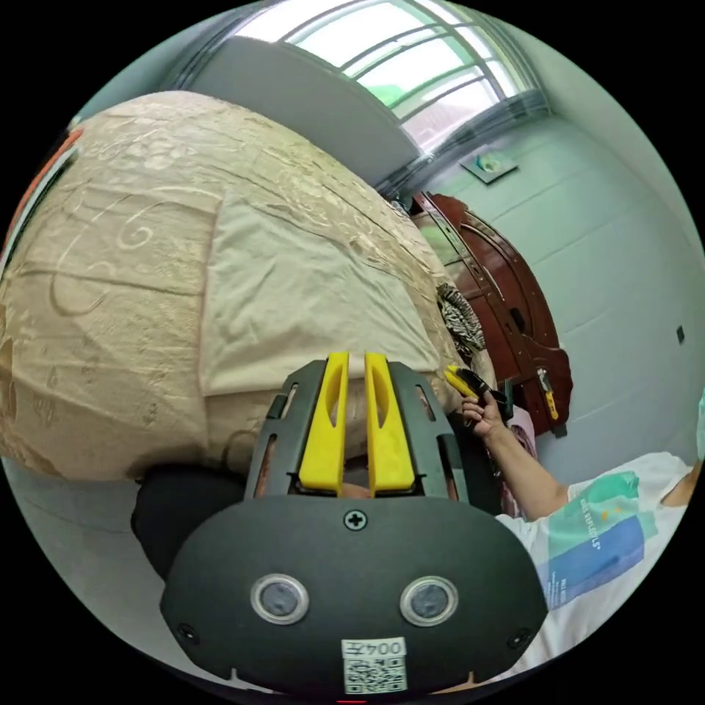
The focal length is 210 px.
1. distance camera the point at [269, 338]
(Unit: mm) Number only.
283
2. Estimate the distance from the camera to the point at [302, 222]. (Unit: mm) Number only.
488
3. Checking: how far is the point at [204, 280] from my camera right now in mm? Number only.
248
